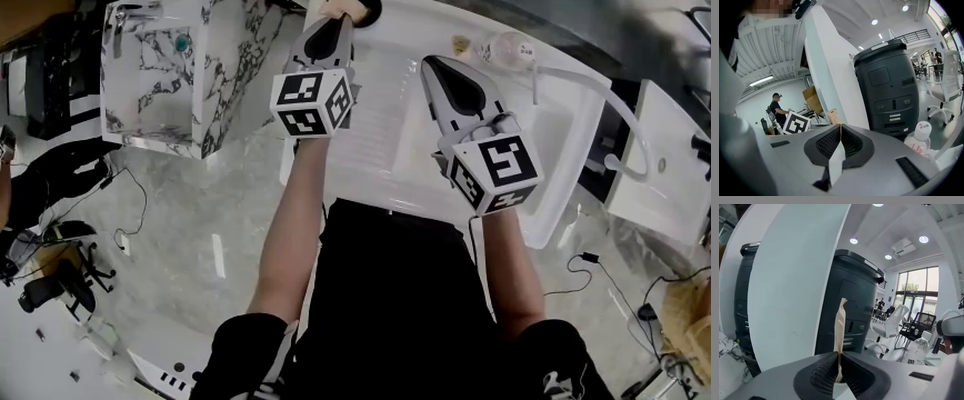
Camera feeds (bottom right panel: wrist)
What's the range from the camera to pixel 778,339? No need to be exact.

It's about 0.15 m away.

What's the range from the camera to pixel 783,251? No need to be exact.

It's about 0.14 m away.

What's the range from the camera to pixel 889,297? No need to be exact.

It's about 6.28 m away.

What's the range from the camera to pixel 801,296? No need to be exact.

It's about 0.16 m away.

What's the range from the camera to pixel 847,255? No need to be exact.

It's about 0.42 m away.

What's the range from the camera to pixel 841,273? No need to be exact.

It's about 0.48 m away.

